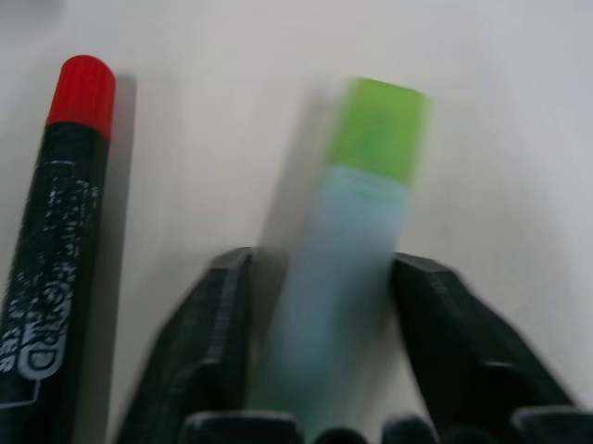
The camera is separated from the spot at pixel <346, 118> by 11 cm.
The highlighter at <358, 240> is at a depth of 9 cm.
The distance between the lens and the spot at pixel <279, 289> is 10 cm.
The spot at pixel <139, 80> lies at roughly 14 cm from the camera.
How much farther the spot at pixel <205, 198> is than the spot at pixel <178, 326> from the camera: 5 cm.
